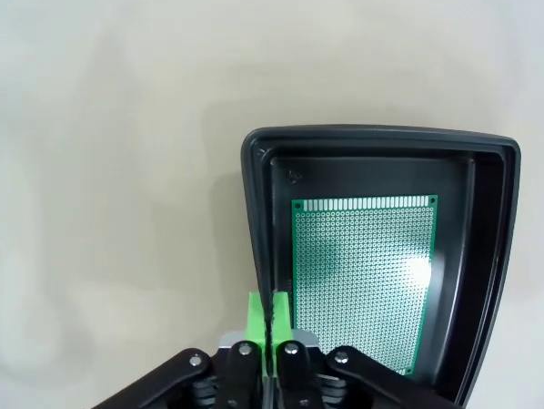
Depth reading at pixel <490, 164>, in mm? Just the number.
140

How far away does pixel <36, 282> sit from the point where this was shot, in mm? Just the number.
163

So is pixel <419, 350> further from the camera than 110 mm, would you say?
yes

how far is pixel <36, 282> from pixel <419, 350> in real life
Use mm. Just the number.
242

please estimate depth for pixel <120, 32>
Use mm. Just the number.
138

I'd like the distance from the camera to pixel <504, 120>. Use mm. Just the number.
154

